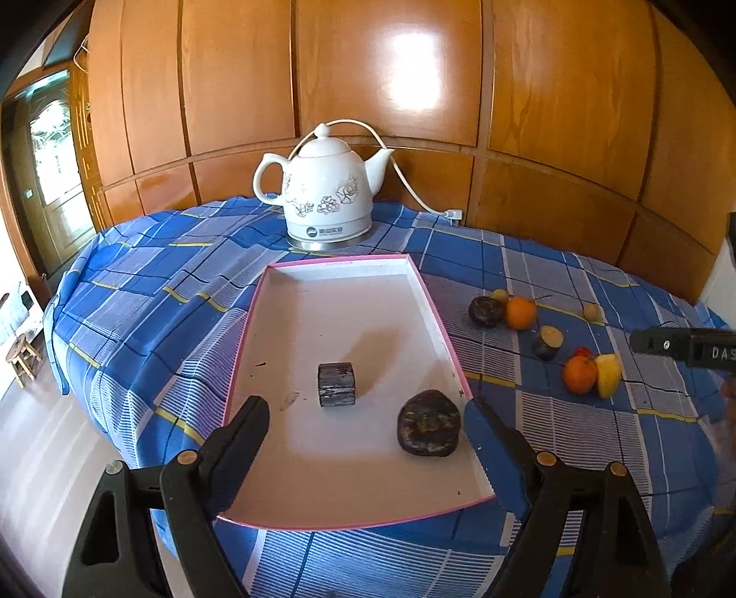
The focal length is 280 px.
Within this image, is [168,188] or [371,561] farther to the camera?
[168,188]

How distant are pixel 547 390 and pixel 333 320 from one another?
0.793 ft

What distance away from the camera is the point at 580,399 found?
0.227 meters

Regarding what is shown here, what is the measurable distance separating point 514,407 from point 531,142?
48.0 cm

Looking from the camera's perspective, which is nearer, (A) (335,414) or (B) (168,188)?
(A) (335,414)

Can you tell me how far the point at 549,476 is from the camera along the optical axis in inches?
2.38

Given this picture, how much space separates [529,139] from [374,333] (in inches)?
18.63

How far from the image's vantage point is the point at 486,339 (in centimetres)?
29.4

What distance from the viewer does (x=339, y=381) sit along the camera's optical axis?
0.681ft

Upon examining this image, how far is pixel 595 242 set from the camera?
451 millimetres

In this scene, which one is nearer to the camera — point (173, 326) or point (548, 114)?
point (173, 326)

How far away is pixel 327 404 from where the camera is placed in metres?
0.211

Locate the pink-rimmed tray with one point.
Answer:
(439,318)

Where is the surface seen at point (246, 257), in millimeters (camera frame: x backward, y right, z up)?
(-418, -192, 102)

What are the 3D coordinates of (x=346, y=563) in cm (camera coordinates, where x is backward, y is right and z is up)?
(-14.3, -1.4, -16.9)

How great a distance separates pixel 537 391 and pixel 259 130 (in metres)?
0.730

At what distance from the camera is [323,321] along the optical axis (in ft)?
1.011

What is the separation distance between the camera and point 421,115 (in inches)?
16.84
